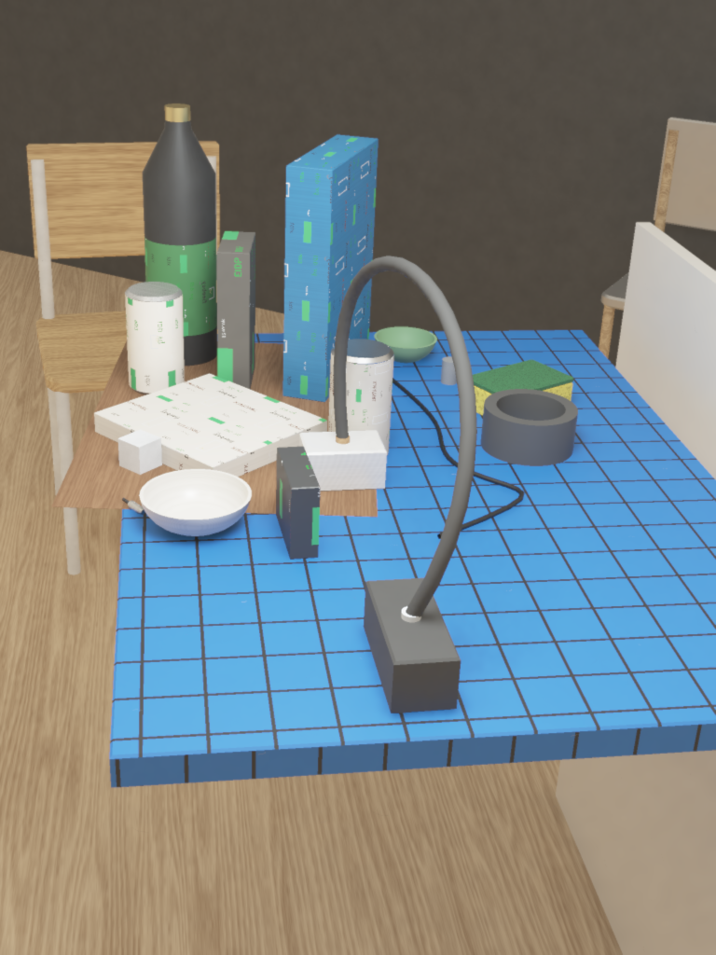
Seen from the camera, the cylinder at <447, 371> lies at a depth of 1.54 m.
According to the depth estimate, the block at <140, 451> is 1.28 m from the camera.
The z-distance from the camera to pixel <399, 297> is 4.12 m.
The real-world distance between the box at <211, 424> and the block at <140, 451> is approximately 0.10 m.
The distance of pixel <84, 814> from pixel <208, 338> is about 0.92 m.
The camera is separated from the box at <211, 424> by 1.35 m.
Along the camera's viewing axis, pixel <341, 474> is 1.27 m out.
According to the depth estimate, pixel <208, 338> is 1.57 m from the camera.
